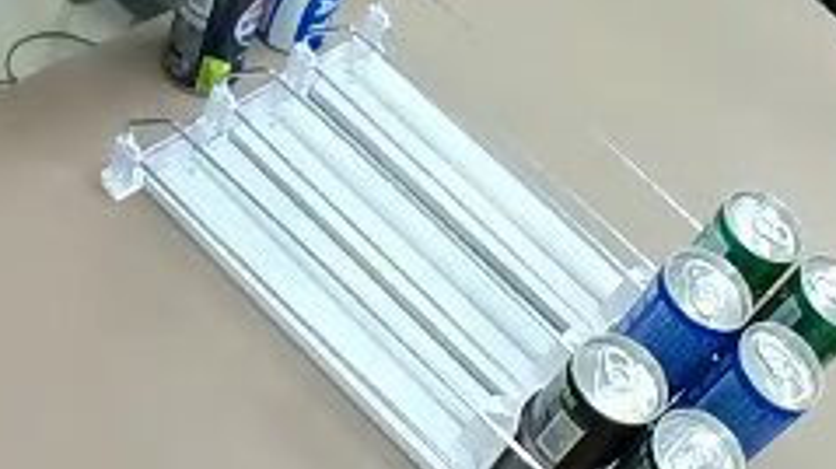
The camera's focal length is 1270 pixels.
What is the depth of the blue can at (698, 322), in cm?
65.5
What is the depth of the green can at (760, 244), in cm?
69.5
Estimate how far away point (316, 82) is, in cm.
82.9
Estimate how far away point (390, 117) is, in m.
0.834
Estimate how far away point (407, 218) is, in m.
0.786
